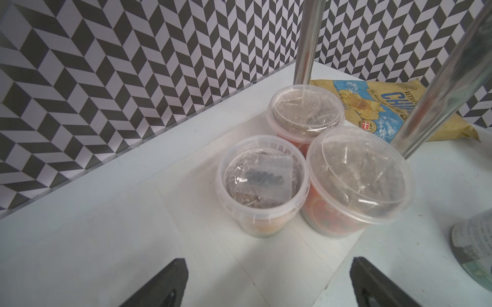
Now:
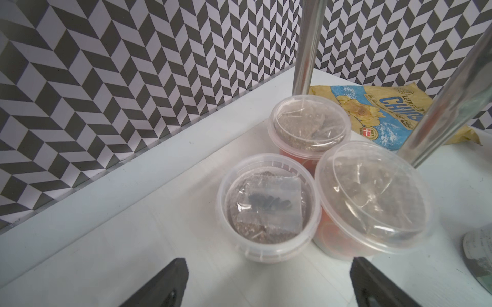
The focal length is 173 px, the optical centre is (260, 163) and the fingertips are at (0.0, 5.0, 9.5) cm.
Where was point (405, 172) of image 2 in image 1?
[390, 155]
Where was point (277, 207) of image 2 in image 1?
[270, 181]
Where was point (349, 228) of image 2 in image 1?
[335, 202]
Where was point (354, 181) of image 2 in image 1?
[342, 162]
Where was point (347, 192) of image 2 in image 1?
[334, 170]
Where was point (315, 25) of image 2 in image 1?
[316, 16]
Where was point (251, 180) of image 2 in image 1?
[248, 158]
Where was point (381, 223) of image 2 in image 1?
[364, 196]
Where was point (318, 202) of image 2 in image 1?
[306, 178]
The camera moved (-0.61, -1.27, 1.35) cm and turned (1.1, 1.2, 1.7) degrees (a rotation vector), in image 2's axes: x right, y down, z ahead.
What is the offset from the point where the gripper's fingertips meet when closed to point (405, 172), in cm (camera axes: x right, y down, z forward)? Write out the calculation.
Same point in image 1: (390, 155)
Lens distortion: small
Without the rotation = (390, 155) rotated by (-1.1, -1.2, -1.7) degrees = (384, 155)
Disparity in x = 384 - 405 = -21 px
Pixels from centre = 384 - 260 = 124 px
Depth = (focal length * move right - pixels from centre * move ahead) / disparity = (173 * (-0.61) - 124 * 1.35) / (-21) = (-105.53 - 167.4) / (-21) = -272.93 / (-21) = 13.0 cm
Right of the camera ≈ 10.9 cm
Down from the camera ≈ 0.5 cm
From the fingertips = (right, down, depth) - fingertips = (10.9, 0.5, 13.0) - (0.0, 5.0, 9.5) = (10.9, -4.5, 3.5) cm
Between the fingers? no
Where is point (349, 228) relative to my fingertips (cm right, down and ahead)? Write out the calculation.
Same point in image 1: (335, 202)
Lens distortion: small
Without the rotation = (335, 202) rotated by (-1.1, -1.2, -1.7) degrees = (332, 203)
Disparity in y = 203 - 228 = -25 px
Pixels from centre = 203 - 163 = 40 px
Depth = (focal length * move down - pixels from centre * move ahead) / disparity = (173 * (-1.27) - 40 * 1.35) / (-25) = (-219.71 - 54) / (-25) = -273.71 / (-25) = 10.9 cm
Right of the camera ≈ 5.6 cm
Down from the camera ≈ 3.8 cm
From the fingertips = (right, down, depth) - fingertips = (5.6, 3.8, 10.9) - (0.0, 5.0, 9.5) = (5.6, -1.2, 1.4) cm
Between the fingers? no
